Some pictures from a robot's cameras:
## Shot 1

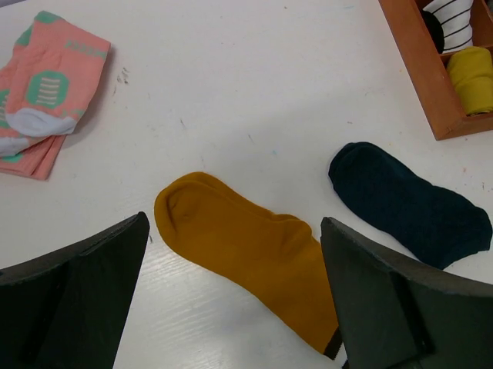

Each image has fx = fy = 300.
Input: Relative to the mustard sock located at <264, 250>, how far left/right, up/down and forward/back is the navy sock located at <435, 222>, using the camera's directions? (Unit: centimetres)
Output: right by 19.2 cm / up by 3.0 cm / forward by 0.2 cm
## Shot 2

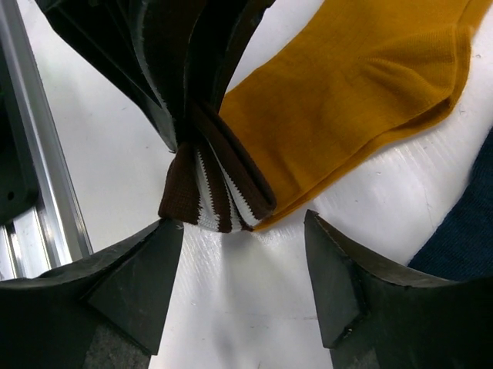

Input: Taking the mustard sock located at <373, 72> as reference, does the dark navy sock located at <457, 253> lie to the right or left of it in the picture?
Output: right
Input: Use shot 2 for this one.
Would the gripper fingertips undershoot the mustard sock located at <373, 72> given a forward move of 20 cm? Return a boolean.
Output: false
